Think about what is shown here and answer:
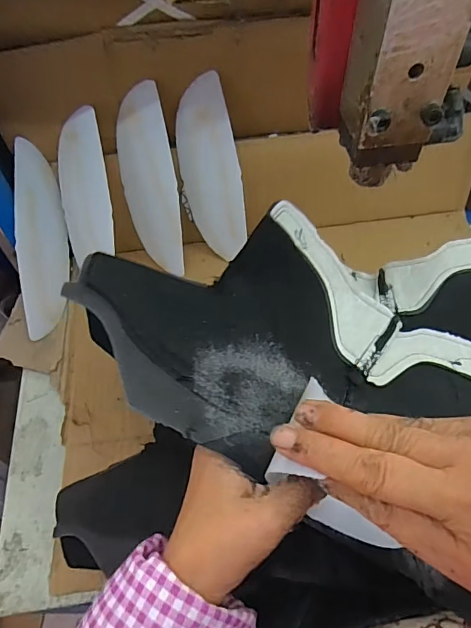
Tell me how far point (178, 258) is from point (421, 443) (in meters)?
0.417

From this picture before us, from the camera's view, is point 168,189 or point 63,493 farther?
point 168,189

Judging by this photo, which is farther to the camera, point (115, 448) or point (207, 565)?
point (115, 448)

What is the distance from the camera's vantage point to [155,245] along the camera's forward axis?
570 mm

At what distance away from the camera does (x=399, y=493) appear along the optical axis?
18.8cm

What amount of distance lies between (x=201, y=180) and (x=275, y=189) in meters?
0.097

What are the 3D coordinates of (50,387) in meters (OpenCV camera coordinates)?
(-0.209, 0.083, 0.507)

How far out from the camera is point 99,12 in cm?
41.4

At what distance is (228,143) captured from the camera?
1.672ft

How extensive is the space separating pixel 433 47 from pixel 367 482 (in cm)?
18.0

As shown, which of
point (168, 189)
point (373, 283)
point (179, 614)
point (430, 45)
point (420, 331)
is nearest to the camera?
point (430, 45)

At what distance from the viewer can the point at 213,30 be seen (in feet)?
1.441

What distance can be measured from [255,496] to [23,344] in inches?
14.95

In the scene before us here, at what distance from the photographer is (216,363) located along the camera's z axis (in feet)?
0.882

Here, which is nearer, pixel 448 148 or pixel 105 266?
pixel 105 266

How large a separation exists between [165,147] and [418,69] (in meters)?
0.363

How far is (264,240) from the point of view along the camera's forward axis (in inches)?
13.05

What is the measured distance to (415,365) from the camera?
37.2 centimetres

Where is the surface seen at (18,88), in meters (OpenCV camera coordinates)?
(-0.222, -0.230, 0.457)

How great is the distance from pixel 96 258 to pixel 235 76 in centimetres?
32.3

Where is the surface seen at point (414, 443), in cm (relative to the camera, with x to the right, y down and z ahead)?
(8.0, 5.7, 19.9)

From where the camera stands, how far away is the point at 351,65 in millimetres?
208

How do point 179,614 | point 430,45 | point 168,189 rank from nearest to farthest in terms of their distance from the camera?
point 430,45
point 179,614
point 168,189
